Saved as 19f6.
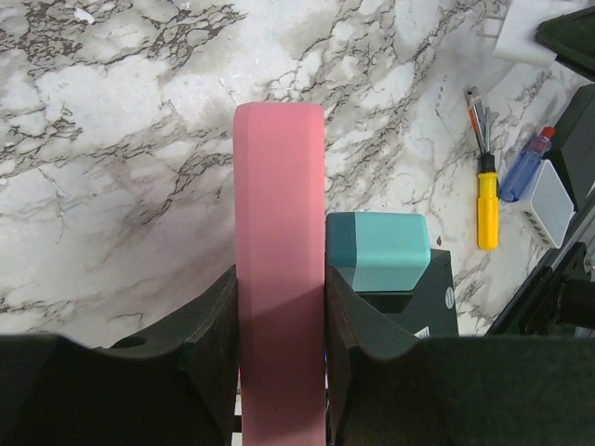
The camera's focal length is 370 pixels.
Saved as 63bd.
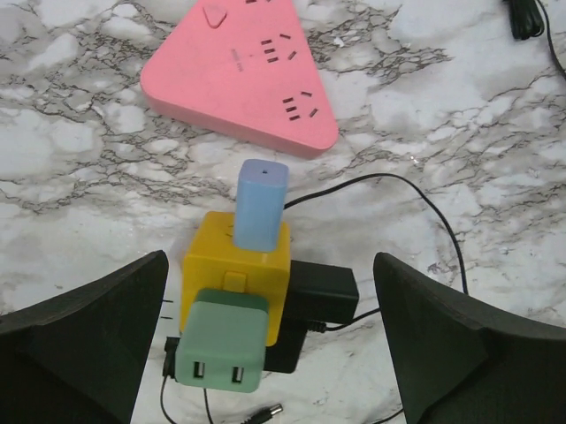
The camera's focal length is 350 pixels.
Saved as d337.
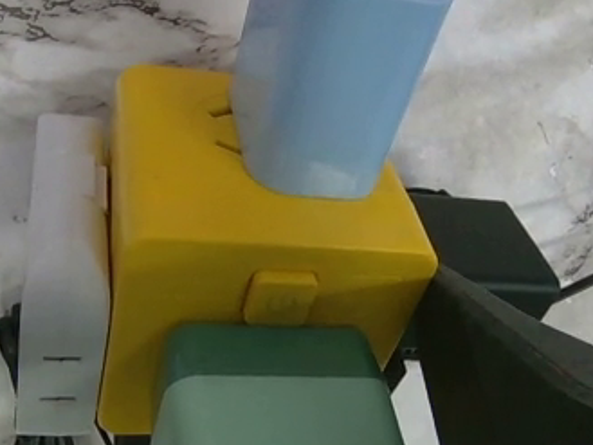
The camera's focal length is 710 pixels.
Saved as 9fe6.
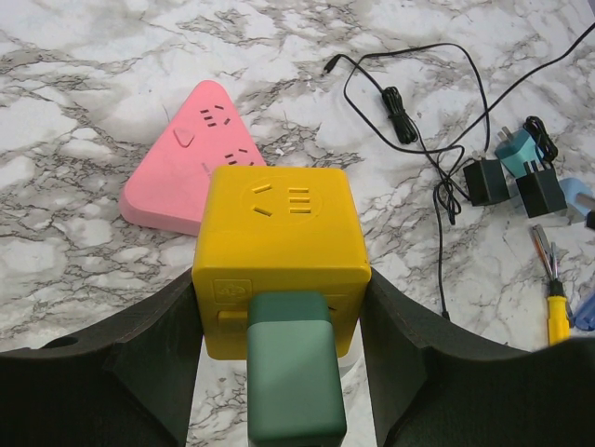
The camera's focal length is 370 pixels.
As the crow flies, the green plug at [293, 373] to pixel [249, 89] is 310mm.
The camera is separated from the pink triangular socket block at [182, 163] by 271mm.
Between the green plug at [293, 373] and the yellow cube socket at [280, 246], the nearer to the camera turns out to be the green plug.
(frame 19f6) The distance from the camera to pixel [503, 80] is 402mm.
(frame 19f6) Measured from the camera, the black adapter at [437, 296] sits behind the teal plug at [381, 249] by 159mm.
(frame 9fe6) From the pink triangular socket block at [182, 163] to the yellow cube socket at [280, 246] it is 179mm.
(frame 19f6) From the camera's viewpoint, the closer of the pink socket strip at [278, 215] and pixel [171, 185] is the pink socket strip at [278, 215].
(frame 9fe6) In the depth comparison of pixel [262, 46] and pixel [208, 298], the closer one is pixel [208, 298].
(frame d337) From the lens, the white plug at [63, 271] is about 131mm away.
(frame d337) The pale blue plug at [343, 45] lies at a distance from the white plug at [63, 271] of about 66mm.
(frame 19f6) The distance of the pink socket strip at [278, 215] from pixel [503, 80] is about 400mm.
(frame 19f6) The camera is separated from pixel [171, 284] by 213mm.
